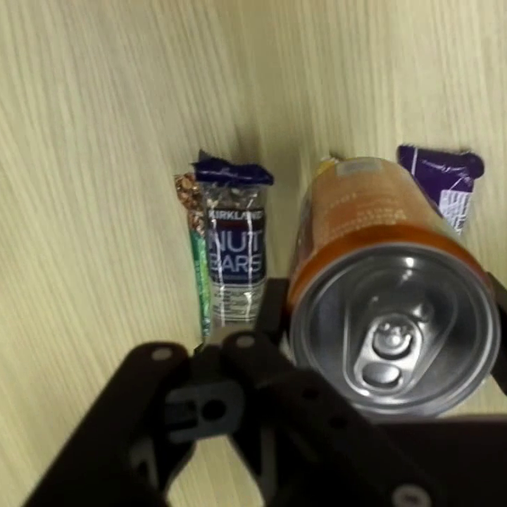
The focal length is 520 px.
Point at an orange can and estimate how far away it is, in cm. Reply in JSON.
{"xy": [395, 321], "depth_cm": 14.1}
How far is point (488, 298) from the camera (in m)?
0.134
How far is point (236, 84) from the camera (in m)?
0.299
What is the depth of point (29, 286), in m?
0.363
